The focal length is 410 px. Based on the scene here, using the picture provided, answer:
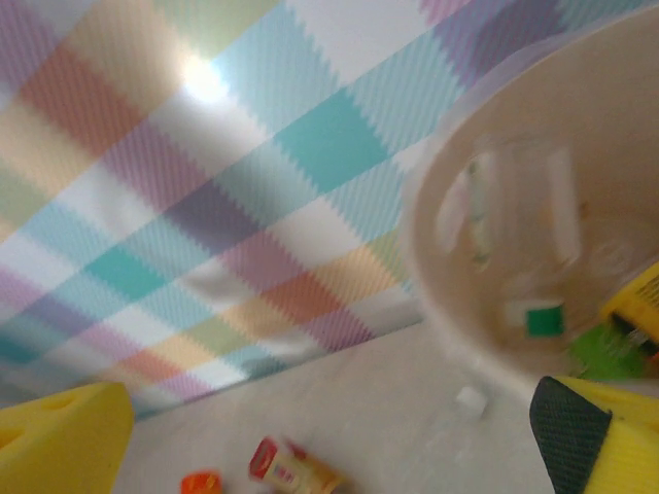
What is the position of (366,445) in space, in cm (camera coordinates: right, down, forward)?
(5.3, 25.1, 51.3)

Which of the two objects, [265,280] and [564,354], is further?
[265,280]

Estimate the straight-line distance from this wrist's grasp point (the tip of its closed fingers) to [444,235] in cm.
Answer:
21.3

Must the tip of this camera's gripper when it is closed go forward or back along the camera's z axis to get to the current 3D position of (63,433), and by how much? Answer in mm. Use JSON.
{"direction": "back", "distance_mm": 22}

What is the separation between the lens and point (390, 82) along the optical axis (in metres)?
0.363

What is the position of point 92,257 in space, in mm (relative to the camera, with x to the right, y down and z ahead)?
(-309, 12, 534)

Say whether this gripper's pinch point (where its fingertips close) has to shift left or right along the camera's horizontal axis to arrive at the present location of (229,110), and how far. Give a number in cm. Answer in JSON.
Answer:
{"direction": "left", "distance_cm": 9.3}

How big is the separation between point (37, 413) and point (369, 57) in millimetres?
350

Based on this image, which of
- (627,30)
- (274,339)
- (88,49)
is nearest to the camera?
(627,30)

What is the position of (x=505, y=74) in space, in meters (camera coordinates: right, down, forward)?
(0.138, -0.133, 0.307)

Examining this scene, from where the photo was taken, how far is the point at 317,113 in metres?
0.385

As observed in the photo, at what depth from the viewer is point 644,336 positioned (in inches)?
9.49

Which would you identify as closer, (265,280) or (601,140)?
(601,140)

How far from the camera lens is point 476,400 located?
443 mm

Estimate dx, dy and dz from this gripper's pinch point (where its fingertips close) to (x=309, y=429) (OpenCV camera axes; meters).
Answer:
(-0.023, 0.226, 0.488)

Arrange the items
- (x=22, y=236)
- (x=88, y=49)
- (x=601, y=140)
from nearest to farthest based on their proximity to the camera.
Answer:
(x=601, y=140) < (x=88, y=49) < (x=22, y=236)

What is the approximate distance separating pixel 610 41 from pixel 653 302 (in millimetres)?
172

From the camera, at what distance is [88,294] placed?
0.588 meters

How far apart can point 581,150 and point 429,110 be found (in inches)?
5.23

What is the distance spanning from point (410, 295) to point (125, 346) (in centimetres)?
48.2

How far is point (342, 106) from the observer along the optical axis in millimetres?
379

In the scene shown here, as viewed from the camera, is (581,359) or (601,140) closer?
(581,359)

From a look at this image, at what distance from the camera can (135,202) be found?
0.467 metres

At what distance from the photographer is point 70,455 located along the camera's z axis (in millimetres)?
72

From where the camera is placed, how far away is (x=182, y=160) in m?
0.426

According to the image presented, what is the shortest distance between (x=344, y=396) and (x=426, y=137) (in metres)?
0.378

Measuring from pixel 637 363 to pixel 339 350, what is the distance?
17.83 inches
